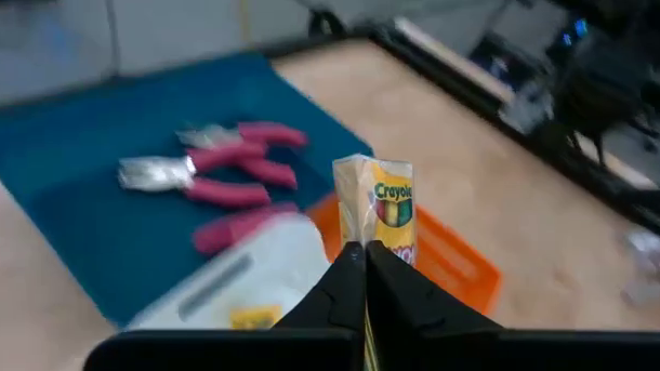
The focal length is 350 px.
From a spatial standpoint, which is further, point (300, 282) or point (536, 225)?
point (536, 225)

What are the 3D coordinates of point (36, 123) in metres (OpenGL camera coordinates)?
(-0.223, 0.047, -0.263)

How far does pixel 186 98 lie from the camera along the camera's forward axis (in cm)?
36.2

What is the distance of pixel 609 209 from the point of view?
56.2 cm

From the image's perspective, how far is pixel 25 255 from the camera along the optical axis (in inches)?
9.78

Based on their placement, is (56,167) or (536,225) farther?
(536,225)

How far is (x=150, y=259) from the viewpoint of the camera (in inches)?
10.39

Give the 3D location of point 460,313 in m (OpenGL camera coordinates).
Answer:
(0.024, -0.023, -0.063)

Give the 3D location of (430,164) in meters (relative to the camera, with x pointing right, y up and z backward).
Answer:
(0.142, 0.029, -0.500)

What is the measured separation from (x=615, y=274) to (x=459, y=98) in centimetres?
36.5

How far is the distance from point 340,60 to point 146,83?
0.371 metres

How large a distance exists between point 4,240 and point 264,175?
20.4 cm

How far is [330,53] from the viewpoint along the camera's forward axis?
61.7 cm

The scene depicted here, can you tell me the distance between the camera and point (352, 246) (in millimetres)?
101

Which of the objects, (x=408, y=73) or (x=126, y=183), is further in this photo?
(x=408, y=73)

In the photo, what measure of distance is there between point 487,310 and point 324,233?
0.498 feet

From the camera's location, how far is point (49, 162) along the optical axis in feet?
0.933

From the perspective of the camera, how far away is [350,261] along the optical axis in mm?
89

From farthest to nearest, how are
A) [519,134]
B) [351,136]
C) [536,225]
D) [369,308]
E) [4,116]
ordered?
[519,134] → [536,225] → [351,136] → [4,116] → [369,308]

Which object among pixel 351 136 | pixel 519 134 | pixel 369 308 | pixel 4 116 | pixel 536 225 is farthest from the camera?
pixel 519 134

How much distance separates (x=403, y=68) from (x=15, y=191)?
601 mm

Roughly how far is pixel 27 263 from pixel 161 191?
0.104 metres

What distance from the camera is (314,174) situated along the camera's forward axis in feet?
1.241
